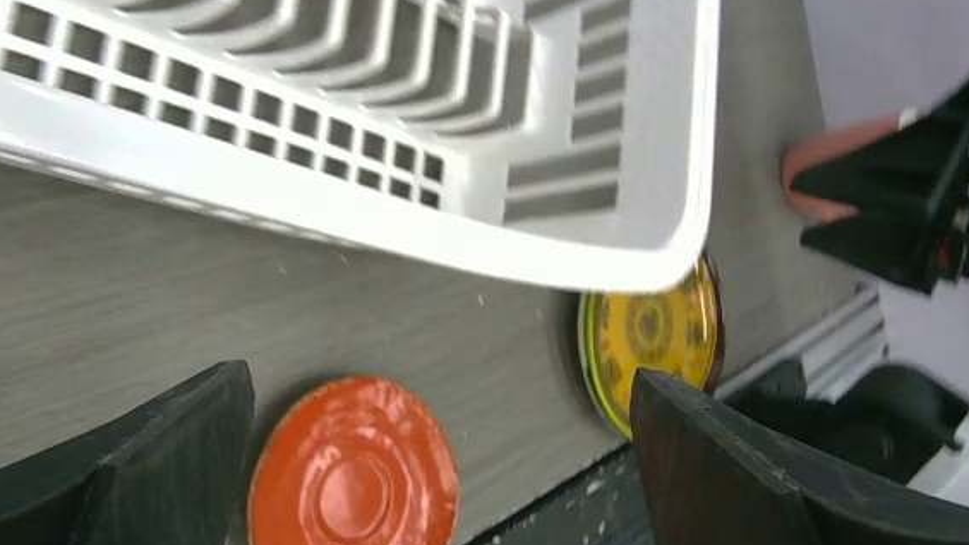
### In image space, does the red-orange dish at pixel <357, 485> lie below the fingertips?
yes

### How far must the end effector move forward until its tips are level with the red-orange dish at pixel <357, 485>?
0.075 m

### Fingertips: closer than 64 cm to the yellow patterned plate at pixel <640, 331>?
yes

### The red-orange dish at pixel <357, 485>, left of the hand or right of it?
left

